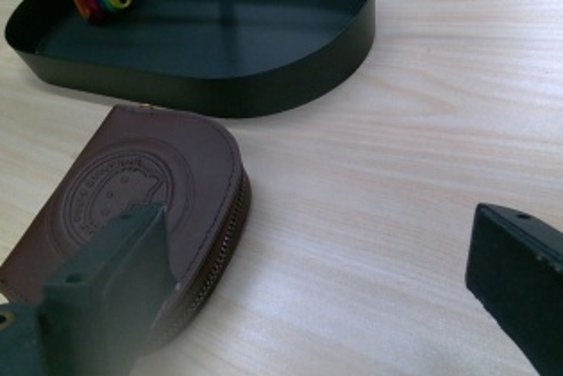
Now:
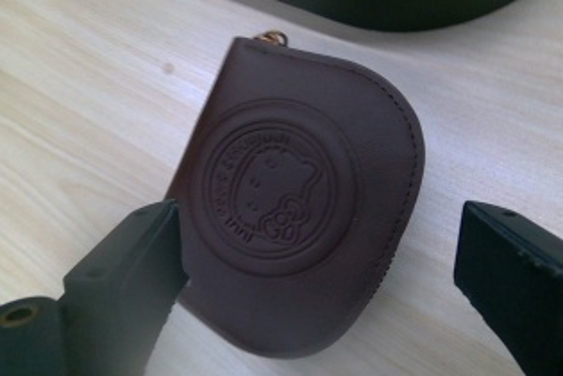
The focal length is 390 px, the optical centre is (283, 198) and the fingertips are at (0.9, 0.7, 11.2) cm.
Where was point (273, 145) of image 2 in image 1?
[128, 167]
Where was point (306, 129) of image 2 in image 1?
[155, 154]
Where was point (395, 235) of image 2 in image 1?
[219, 219]
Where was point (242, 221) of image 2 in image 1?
[93, 224]
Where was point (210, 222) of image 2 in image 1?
[65, 229]
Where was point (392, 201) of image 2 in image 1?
[215, 197]
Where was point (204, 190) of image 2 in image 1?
[66, 206]
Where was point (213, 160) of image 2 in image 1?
[77, 183]
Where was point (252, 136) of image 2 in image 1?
[112, 162]
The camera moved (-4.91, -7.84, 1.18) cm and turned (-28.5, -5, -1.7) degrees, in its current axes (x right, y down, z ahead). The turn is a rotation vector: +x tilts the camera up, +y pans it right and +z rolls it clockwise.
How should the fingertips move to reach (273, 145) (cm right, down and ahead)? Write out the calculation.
Match in image 1: (128, 167)
Lens distortion: small
With the camera's turn undone = (128, 167) rotated by (28.5, 5, 1.7) degrees = (146, -56)
Parallax in y = -56 - 145 = -201 px
Pixels from centre = -56 - 198 = -254 px
Depth = (focal length * move down - pixels from centre * move ahead) / parallax = (390 * (-7.84) - (-254) * 1.18) / (-201) = (-3057.6 - (-299.72)) / (-201) = -2757.88 / (-201) = 13.7 cm
Right of the camera = (x - centre x) * depth / focal length = (273 - 283) * 13.7 / 390 = -0.4 cm
Down from the camera = (y - centre y) * depth / focal length = (145 - 198) * 13.7 / 390 = -1.9 cm
Offset = (right, down, depth) - fingertips = (-0.4, -1.9, 13.7) - (0.9, 0.7, 11.2) = (-1.3, -2.6, 2.5) cm
Between the fingers? no
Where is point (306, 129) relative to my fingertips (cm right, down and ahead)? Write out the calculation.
Match in image 1: (155, 154)
Lens distortion: small
With the camera's turn undone = (155, 154) rotated by (28.5, 5, 1.7) degrees = (175, -74)
Parallax in y = -74 - 129 = -203 px
Pixels from centre = -74 - 198 = -272 px
Depth = (focal length * move down - pixels from centre * move ahead) / parallax = (390 * (-7.84) - (-272) * 1.18) / (-203) = (-3057.6 - (-320.96)) / (-203) = -2736.64 / (-203) = 13.5 cm
Right of the camera = (x - centre x) * depth / focal length = (306 - 283) * 13.5 / 390 = 0.8 cm
Down from the camera = (y - centre y) * depth / focal length = (129 - 198) * 13.5 / 390 = -2.4 cm
Offset = (right, down, depth) - fingertips = (0.8, -2.4, 13.5) - (0.9, 0.7, 11.2) = (-0.1, -3.1, 2.3) cm
Between the fingers? no
